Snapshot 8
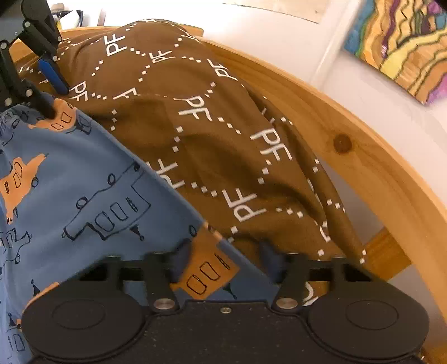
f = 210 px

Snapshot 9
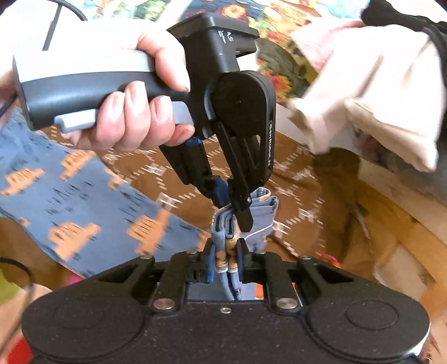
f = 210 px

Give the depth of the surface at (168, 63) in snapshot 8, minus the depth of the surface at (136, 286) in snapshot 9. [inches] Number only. 4.9
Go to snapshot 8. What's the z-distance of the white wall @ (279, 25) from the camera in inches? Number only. 9.9
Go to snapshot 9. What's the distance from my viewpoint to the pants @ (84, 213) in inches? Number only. 9.1
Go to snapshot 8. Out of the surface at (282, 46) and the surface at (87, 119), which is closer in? surface at (87, 119)
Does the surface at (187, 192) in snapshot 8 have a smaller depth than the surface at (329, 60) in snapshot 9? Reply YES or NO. YES
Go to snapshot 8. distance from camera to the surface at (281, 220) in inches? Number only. 6.6
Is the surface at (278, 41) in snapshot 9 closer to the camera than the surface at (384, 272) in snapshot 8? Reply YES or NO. NO
